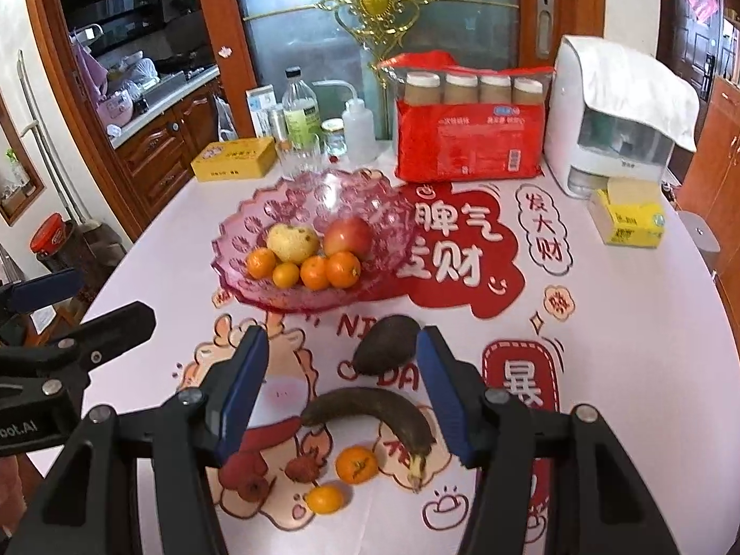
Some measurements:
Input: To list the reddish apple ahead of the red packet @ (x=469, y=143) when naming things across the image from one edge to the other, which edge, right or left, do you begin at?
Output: left
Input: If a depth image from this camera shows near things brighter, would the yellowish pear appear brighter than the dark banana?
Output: no
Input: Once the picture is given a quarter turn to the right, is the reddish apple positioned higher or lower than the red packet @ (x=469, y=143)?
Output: higher
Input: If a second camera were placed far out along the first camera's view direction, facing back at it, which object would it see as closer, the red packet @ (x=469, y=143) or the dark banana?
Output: the red packet
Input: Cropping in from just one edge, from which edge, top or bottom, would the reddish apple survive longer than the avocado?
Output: bottom
